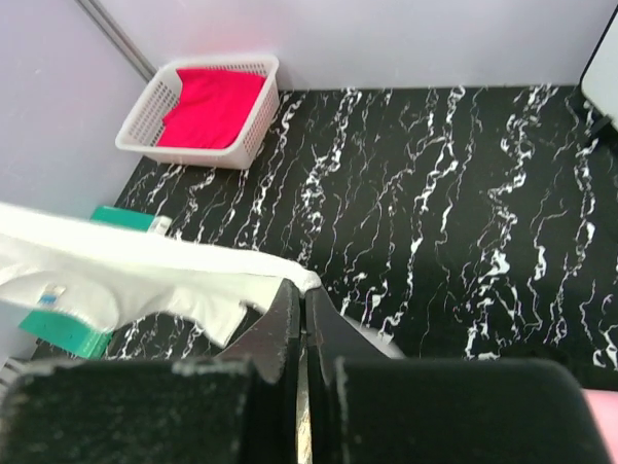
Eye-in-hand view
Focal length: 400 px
Input: What's the camera's distance to the point at (240, 230)?
Output: 78.5 centimetres
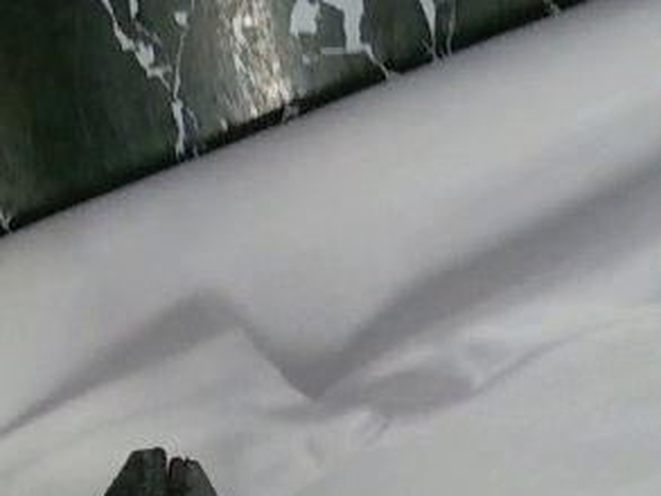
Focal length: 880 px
Input: What's the camera's distance to the point at (21, 330)?
Output: 20.2 centimetres
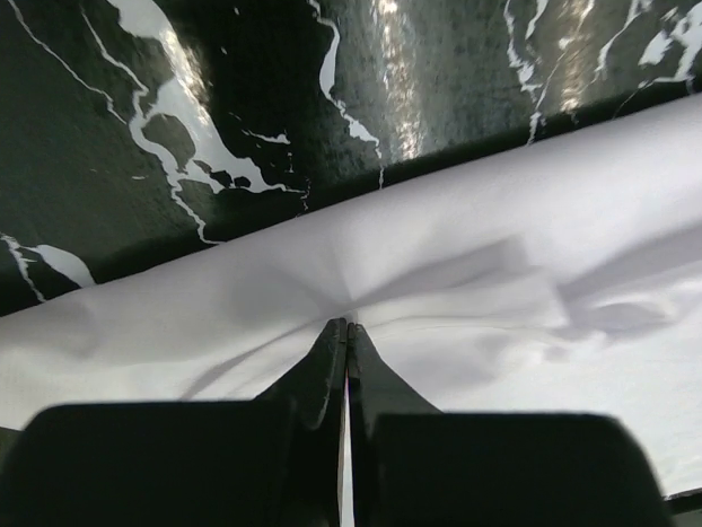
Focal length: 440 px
Input: What's the camera's distance to the point at (99, 221)?
Output: 11.9 centimetres
